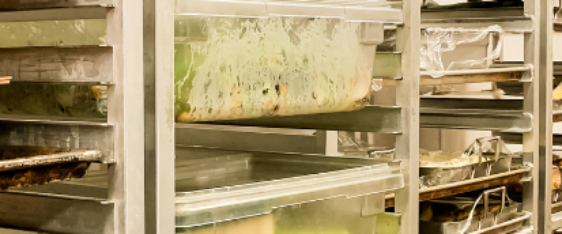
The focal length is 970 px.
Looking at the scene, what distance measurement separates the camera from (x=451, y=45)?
238 cm

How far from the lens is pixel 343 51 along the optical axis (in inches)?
73.1

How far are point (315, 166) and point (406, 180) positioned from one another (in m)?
0.19

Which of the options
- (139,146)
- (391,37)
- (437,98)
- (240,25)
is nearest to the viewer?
(139,146)

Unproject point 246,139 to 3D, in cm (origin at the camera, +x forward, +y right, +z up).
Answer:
(235, -8, -5)

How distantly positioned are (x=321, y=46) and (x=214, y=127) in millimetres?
532

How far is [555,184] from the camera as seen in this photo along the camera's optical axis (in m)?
2.72

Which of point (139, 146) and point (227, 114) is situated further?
point (227, 114)

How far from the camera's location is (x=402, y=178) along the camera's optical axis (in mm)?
1957

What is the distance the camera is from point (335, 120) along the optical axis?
2087 mm

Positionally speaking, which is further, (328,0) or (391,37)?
(391,37)

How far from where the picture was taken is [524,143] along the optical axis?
8.27 feet

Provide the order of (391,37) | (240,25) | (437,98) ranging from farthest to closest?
1. (437,98)
2. (391,37)
3. (240,25)

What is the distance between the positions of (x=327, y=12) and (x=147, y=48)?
0.47 meters

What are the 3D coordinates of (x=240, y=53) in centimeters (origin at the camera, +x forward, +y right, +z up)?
(166, -7, 11)

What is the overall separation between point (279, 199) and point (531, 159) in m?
1.05

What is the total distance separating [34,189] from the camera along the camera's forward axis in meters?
1.73

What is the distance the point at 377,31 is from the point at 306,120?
1.13 feet

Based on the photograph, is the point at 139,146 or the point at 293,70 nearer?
the point at 139,146

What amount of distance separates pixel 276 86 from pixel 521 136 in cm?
112

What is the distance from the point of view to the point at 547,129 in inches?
99.1

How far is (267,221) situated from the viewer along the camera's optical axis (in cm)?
168

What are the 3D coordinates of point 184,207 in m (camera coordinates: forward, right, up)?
(1.52, -0.15, -0.14)
